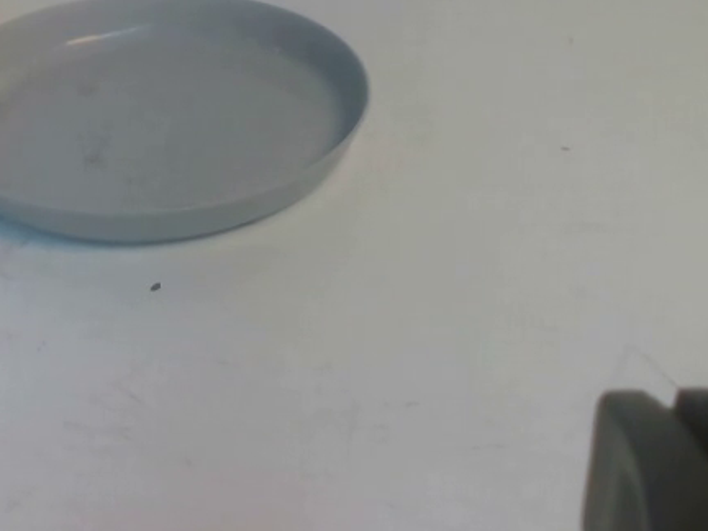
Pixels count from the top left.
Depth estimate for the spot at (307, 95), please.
19 in.
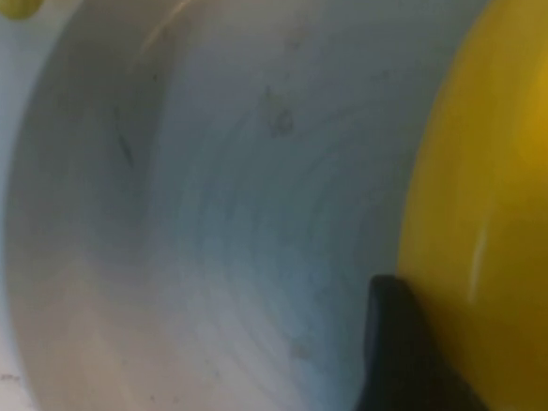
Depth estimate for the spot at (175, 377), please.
6 in.
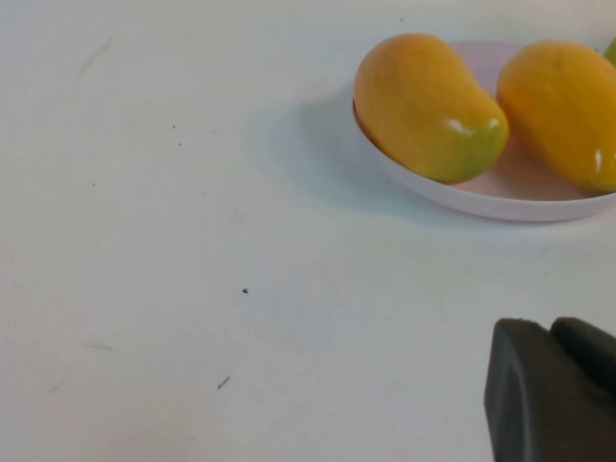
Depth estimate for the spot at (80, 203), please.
13 in.
